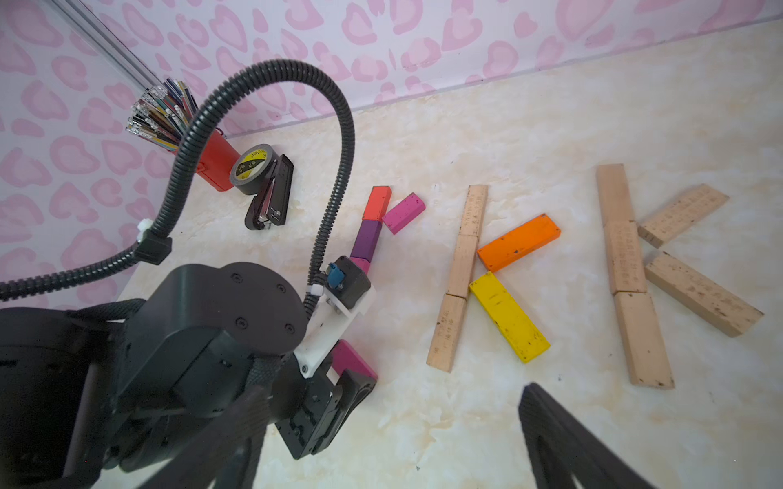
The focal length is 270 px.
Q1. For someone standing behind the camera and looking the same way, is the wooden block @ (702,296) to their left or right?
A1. right

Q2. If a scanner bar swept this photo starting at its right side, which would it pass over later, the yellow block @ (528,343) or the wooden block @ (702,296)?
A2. the yellow block

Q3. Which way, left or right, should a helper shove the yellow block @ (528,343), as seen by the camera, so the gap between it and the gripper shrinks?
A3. left

